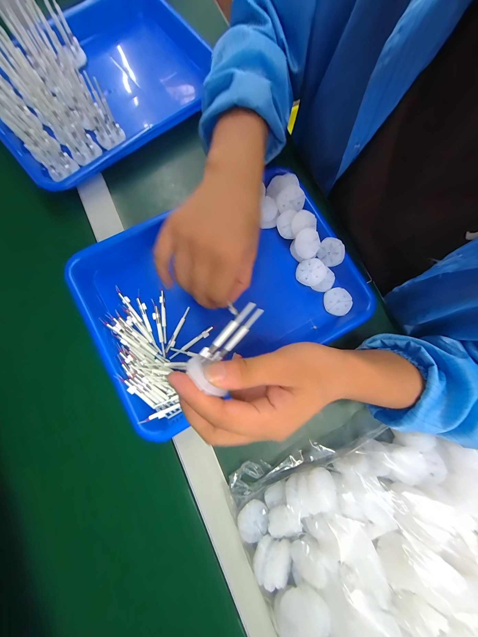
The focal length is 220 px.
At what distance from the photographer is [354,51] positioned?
20.1 centimetres

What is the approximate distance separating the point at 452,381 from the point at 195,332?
0.898 ft

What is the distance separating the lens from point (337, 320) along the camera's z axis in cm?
29.5

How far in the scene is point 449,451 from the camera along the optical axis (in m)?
0.250

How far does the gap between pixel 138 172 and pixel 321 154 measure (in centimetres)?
26.9

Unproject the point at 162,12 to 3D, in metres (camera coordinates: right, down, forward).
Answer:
(-0.132, -0.526, 0.373)

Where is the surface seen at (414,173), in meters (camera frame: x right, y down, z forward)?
(0.173, -0.143, 0.214)

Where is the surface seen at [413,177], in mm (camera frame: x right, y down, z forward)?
(174, -140, 216)

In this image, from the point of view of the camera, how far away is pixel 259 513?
24.4 cm

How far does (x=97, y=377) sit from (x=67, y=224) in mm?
286

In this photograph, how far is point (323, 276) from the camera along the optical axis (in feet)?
0.951

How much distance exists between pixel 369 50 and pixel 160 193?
272mm

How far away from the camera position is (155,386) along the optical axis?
10.05 inches

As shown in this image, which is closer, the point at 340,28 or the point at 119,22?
the point at 340,28

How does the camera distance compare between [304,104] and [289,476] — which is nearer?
[289,476]

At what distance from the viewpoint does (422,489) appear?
23.3 cm

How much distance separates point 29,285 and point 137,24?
0.486 meters

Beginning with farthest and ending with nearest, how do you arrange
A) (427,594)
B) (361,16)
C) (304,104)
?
1. (304,104)
2. (427,594)
3. (361,16)

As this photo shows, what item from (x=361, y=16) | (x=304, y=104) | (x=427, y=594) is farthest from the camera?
(x=304, y=104)

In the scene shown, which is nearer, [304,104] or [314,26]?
[314,26]

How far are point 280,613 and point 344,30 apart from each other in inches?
22.10

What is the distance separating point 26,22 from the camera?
292mm

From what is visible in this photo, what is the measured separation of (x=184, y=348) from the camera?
277 mm
